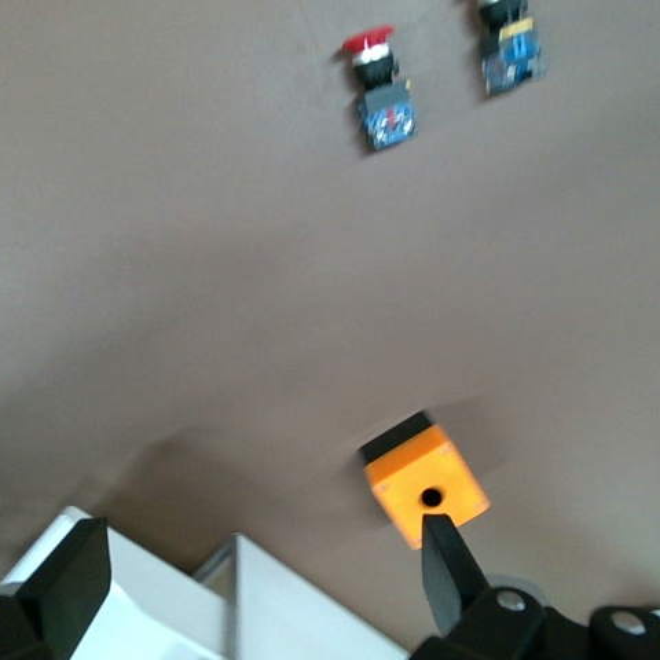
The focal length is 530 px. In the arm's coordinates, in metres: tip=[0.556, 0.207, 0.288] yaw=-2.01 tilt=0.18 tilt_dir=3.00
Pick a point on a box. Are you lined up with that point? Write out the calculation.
Box: pixel (424, 480)
Going straight down, the gripper lands at: (265, 305)
Error right in the image ≈ 0.128 m
Error up in the image ≈ -0.138 m
Image right, in the arm's axes = (cos(yaw), sin(yaw)) = (cos(-2.01), sin(-2.01)) = (-0.425, -0.905)
Image up, in the arm's axes = (-sin(yaw), cos(yaw)) = (0.905, -0.425)
Move = error right × image right + error up × image up = 0.128 × (-0.425, -0.905) + (-0.138) × (0.905, -0.425) = (-0.179, -0.057) m
Target = tip + move = (0.556, 0.207) + (-0.179, -0.057) = (0.377, 0.150) m
Length of the move = √((-0.179)² + (-0.057)²) = 0.188 m
Lined up (within 0.02 m)? 0.188 ≥ 0.02, so no
